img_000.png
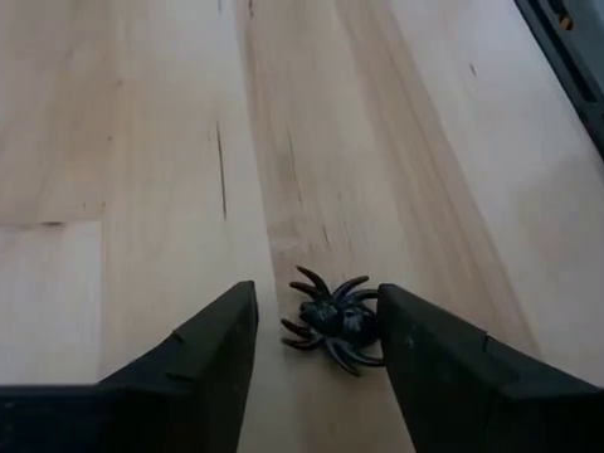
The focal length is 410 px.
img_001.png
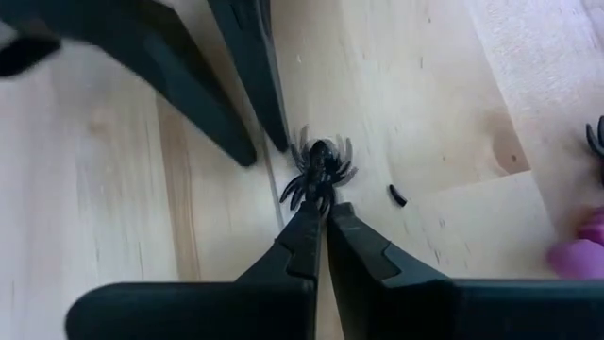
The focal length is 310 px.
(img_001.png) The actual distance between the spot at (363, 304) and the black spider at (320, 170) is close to 5.3 cm.
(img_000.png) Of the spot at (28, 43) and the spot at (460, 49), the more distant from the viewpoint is the spot at (460, 49).
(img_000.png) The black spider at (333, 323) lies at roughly 10.9 cm from the camera.
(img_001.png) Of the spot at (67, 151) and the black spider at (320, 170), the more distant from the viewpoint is the spot at (67, 151).
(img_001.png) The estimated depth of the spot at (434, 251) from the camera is 10.2 cm.
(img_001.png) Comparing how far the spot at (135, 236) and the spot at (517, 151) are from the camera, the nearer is the spot at (517, 151).
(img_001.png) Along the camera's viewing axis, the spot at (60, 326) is 12.5 cm out.
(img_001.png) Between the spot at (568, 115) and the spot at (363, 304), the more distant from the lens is the spot at (568, 115).
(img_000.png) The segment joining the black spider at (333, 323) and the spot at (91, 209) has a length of 7.4 cm.
